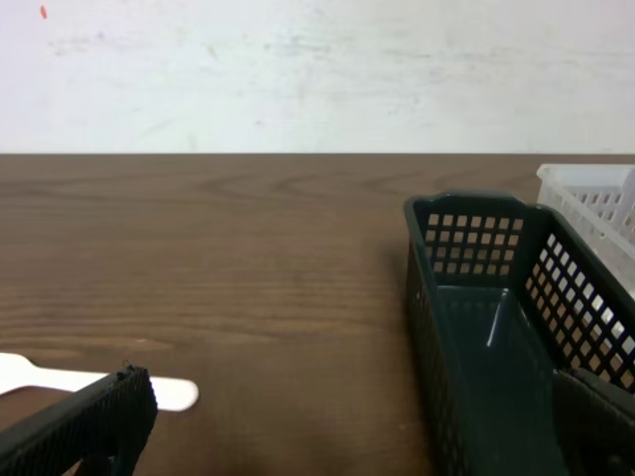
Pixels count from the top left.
<question>After spinning the image half a turn, is the dark green basket at (523, 311) on the right-hand side?</question>
<answer>no</answer>
<question>Which way should the camera turn, right or left, for the dark green basket at (523, 311) to leave the frame before whatever is at the centre of the current view does?</question>
<answer>left</answer>
